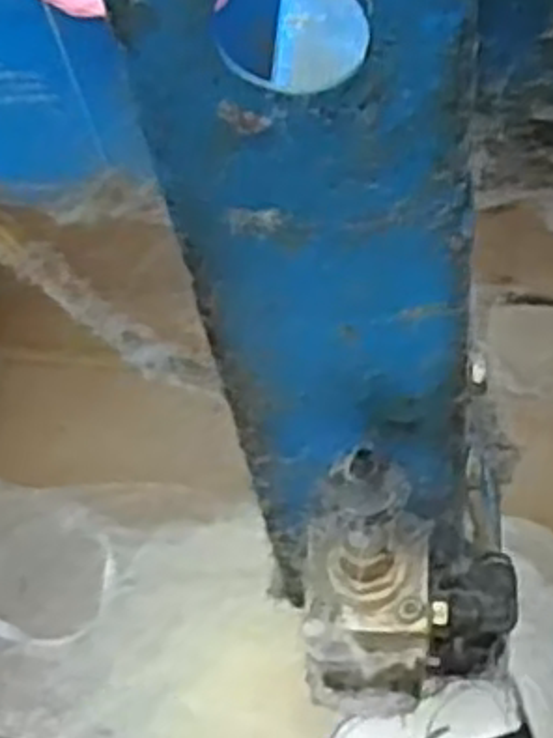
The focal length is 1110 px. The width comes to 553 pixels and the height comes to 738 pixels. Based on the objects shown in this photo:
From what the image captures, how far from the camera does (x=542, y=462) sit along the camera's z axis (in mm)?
737

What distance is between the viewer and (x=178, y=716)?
2.241 ft

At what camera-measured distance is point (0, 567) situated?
2.432ft

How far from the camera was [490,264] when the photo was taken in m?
0.628

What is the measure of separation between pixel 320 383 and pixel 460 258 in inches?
2.29

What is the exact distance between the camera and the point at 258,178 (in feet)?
0.678

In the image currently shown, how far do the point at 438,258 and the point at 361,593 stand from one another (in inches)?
4.66

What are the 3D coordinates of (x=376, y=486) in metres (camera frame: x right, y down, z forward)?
(0.024, 0.028, 0.265)

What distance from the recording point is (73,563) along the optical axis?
74.0 cm

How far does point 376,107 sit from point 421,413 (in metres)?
0.104

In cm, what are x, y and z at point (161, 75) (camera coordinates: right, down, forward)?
(-1.9, -4.9, 18.8)

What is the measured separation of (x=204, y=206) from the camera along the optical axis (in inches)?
8.50

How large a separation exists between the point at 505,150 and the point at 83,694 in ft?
1.413

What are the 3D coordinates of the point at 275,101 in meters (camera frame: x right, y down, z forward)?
(0.000, -0.046, 0.190)

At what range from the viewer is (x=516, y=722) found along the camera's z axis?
1.436 ft

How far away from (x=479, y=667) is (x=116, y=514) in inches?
16.80

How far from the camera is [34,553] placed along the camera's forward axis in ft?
2.442
